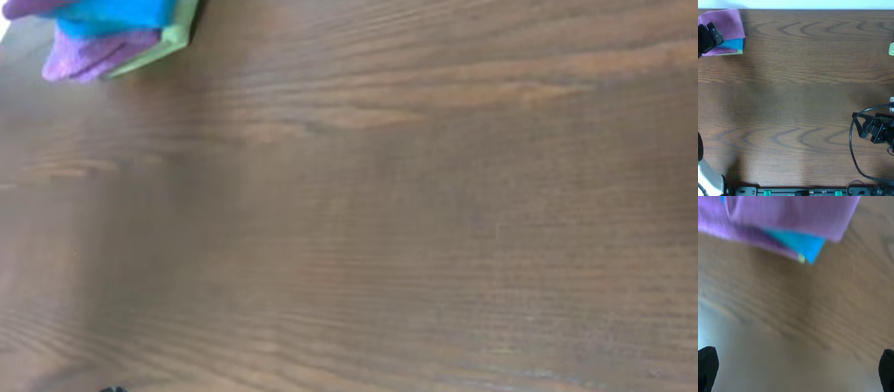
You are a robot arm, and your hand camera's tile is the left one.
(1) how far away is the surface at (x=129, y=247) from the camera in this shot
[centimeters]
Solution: approx. 50.2 cm
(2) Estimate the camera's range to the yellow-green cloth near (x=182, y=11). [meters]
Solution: approx. 0.578 m
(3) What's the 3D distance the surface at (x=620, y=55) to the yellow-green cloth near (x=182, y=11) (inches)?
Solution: approx. 17.0 in
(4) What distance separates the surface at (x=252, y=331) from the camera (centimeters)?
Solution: approx. 37.3 cm
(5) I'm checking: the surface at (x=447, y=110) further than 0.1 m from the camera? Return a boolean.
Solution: true
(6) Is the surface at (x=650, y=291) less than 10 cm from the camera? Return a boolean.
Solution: false
